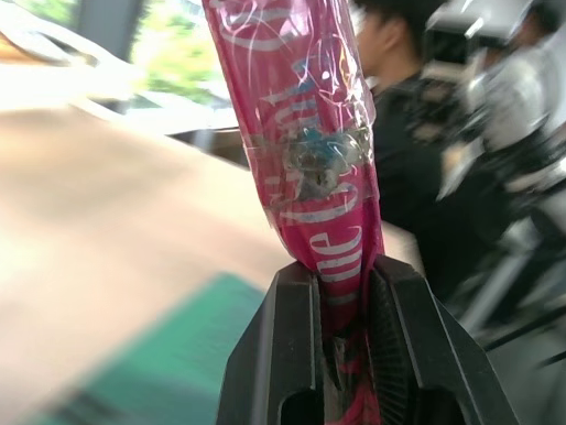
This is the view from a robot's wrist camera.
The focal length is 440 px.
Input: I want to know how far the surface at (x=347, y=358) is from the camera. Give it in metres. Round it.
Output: ~0.09 m.
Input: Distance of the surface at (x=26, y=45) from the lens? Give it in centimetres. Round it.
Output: ~52 cm.
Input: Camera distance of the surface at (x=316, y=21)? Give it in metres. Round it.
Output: ~0.07 m.
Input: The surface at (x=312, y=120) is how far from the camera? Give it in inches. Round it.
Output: ~3 in.
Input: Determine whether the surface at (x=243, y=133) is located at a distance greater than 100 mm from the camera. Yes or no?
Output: No.
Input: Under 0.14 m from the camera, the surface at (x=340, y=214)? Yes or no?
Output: Yes.
